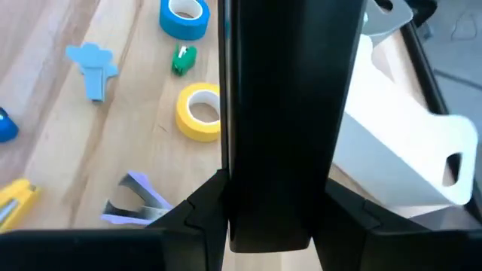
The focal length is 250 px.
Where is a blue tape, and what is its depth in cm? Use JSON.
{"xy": [184, 28], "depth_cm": 30.1}
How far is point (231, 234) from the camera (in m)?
0.089
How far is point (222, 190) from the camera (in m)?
0.082
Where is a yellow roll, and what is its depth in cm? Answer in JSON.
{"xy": [201, 92], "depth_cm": 26.7}
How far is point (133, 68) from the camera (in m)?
0.276
